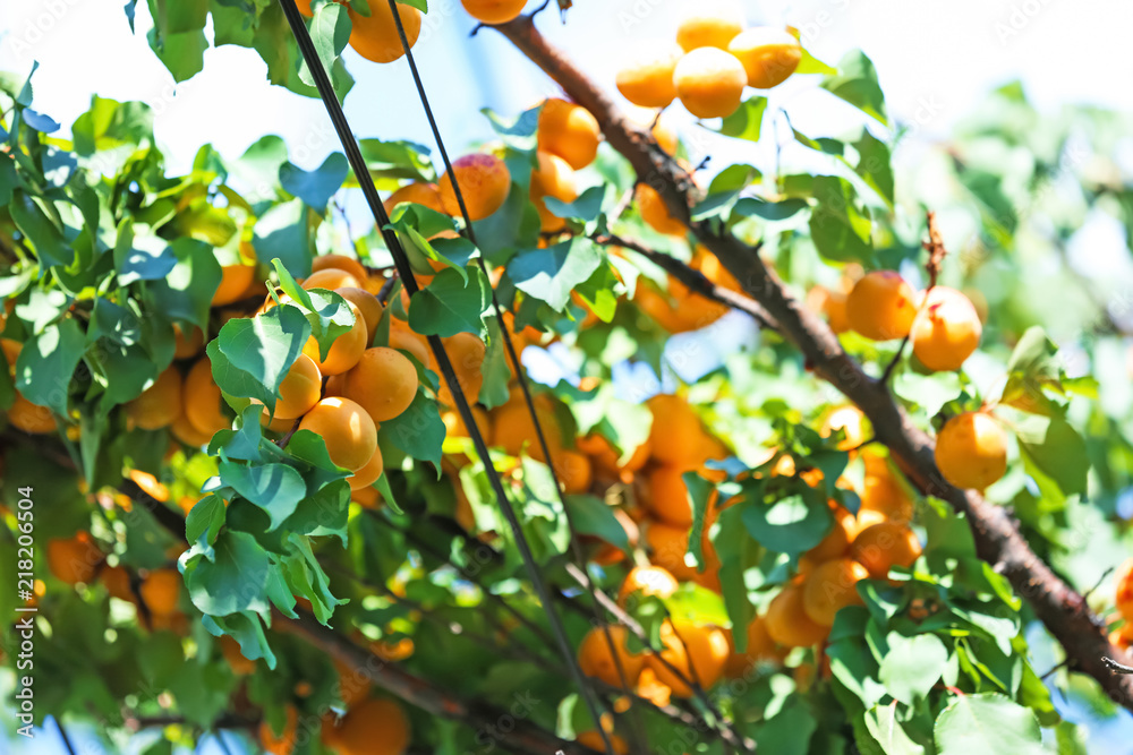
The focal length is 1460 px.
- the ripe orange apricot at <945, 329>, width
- 46 mm.
